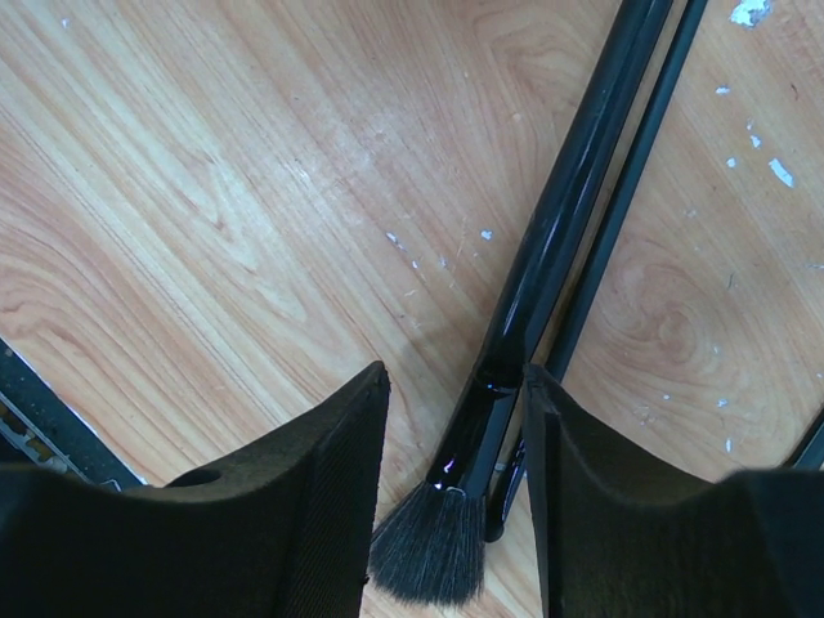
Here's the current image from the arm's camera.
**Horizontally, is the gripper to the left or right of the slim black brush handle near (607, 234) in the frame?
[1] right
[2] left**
2

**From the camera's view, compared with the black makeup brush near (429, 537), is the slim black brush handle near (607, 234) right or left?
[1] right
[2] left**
1

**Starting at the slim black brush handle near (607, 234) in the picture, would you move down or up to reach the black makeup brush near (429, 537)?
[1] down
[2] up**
1

